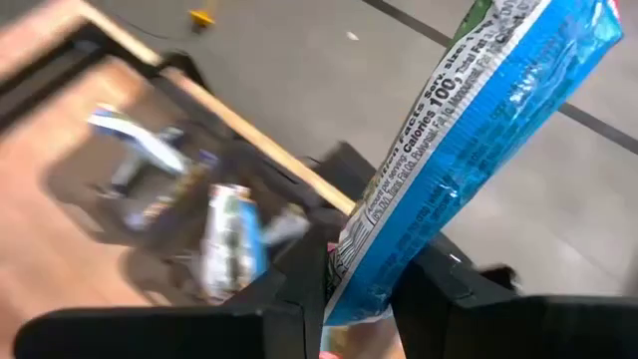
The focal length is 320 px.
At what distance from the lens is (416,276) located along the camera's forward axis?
0.242 ft

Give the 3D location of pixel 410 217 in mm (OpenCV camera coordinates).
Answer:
(20, 9, 75)

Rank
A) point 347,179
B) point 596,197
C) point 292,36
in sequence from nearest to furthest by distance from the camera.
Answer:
point 347,179 < point 596,197 < point 292,36

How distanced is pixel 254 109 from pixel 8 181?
111.6 cm

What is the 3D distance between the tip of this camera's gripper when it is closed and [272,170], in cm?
31.0

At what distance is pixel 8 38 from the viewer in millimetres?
553

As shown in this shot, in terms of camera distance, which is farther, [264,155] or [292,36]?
[292,36]

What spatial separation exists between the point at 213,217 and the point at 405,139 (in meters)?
0.344

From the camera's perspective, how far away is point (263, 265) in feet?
1.211

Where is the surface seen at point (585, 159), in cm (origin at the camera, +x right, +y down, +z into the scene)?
(116.5, -9.8, 142.3)

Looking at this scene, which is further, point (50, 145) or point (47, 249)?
point (50, 145)

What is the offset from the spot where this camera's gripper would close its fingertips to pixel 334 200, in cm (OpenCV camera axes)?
(0.3, 0.8, 32.1)

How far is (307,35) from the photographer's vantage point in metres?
1.690

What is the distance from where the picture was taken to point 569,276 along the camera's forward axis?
1236 mm

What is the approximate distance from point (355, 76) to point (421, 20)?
0.535m

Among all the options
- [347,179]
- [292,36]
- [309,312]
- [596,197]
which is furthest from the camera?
[292,36]

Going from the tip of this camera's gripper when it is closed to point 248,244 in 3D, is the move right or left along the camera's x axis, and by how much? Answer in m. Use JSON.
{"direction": "left", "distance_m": 0.099}

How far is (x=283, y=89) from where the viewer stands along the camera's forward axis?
155.7cm

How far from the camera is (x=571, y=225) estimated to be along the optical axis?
1.309 m

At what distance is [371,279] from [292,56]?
1693mm

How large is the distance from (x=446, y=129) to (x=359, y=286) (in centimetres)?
4.5

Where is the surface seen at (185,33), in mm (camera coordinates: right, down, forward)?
(-730, -778, 1686)

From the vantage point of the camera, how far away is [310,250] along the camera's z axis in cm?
8.2

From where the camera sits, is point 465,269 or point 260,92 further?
point 260,92

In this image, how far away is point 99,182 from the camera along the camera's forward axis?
44.7 cm

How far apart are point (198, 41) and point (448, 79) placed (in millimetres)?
1875

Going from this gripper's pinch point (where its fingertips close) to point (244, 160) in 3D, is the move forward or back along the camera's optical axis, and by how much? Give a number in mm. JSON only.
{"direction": "forward", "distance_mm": 317}
